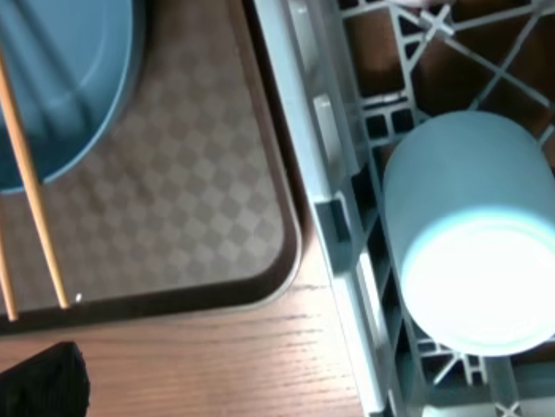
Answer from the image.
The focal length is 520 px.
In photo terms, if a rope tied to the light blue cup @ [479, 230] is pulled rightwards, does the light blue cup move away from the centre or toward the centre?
Away from the centre.
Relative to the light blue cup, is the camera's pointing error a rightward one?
No.
